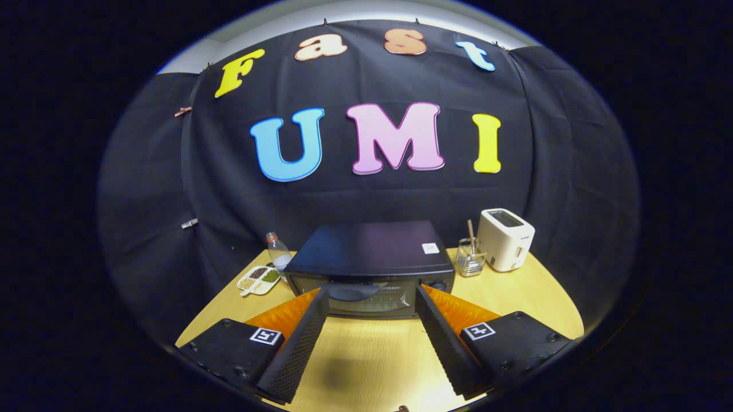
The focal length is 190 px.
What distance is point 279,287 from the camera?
1.652ft

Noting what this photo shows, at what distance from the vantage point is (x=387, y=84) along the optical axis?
24.04 inches

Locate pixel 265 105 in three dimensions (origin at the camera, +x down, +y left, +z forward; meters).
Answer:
(-0.577, 0.493, 0.619)

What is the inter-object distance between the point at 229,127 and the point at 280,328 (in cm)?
104.2

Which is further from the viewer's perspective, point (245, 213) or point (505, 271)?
point (245, 213)

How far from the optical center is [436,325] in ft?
0.291

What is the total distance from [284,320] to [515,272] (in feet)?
1.987

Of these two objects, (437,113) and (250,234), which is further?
(250,234)

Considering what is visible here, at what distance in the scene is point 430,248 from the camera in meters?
0.359

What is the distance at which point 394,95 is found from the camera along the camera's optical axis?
627 mm

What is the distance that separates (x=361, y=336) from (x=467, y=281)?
1.077 ft

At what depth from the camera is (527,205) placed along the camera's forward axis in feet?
2.581

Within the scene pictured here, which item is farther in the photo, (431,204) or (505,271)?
(431,204)

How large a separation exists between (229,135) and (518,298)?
4.406 feet

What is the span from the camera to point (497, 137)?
2.213 ft

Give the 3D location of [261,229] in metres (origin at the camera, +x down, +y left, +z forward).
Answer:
(0.089, 0.548, 0.819)

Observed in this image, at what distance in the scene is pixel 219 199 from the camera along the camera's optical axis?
2.403ft
